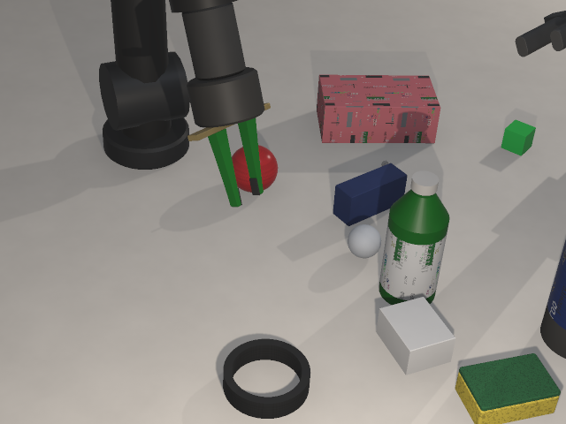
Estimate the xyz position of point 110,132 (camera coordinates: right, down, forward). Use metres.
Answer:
(-0.245, -0.113, 1.376)

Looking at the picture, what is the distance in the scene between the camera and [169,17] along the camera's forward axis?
174.2cm

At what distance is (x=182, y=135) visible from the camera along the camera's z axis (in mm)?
1378

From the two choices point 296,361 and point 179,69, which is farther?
point 179,69

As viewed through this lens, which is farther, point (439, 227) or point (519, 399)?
point (439, 227)

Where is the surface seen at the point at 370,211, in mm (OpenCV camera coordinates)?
(116, -1, 1296)

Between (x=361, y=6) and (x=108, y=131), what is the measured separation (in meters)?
0.645

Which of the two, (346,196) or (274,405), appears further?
(346,196)

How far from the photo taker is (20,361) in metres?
1.070

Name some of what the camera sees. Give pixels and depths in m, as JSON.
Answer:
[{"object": "bottle", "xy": [414, 242], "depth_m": 1.101}, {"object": "box", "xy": [415, 335], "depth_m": 1.075}]

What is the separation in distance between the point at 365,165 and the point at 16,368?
58.3 cm

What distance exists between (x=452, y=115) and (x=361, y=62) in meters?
0.207

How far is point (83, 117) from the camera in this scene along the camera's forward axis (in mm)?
1469

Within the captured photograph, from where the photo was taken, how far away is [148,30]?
1.269 m

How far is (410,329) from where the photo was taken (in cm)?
108.1

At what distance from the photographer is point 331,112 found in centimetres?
140.9

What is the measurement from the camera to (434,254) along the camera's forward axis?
111.8 centimetres

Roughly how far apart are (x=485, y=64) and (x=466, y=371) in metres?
0.759
